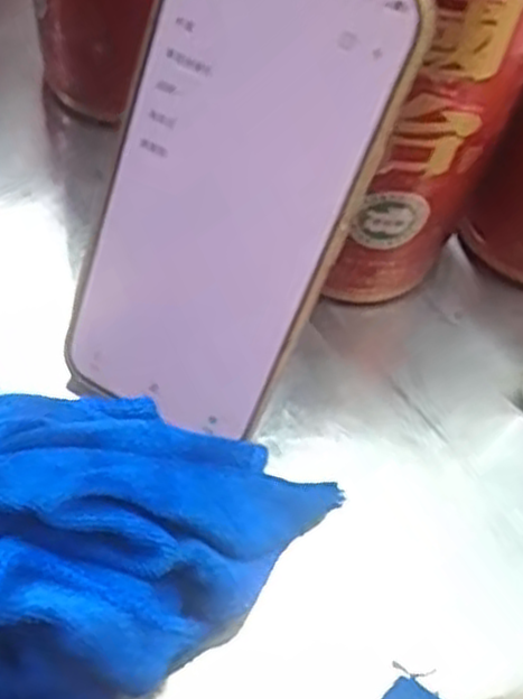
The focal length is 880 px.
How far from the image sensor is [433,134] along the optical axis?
27.4 centimetres

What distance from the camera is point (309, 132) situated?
248mm

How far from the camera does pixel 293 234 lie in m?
0.261

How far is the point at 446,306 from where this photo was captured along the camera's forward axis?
356 mm

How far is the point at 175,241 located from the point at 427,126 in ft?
0.272

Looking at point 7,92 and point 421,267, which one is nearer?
point 421,267

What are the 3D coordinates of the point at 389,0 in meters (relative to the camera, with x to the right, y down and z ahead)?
(0.031, -0.086, 0.229)

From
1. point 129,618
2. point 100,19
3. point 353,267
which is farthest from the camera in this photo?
point 100,19

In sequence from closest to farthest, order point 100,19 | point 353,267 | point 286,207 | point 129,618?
1. point 129,618
2. point 286,207
3. point 353,267
4. point 100,19

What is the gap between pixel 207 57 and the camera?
0.826ft

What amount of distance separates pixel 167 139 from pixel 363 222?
3.05 inches

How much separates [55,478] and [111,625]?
0.044 m

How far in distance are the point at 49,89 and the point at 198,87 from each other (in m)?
0.170

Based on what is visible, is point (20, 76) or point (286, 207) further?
point (20, 76)

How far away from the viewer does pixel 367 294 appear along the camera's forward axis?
1.126 feet

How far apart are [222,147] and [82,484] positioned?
105mm

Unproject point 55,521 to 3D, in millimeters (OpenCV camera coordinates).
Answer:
(-57, 48, 238)

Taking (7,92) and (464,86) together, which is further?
(7,92)

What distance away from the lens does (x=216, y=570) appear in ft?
0.854

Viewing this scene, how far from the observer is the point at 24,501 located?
0.236 metres

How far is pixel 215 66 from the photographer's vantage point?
252 millimetres

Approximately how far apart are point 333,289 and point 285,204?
0.259 feet

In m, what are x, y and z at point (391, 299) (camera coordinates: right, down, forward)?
(0.051, -0.019, 0.352)
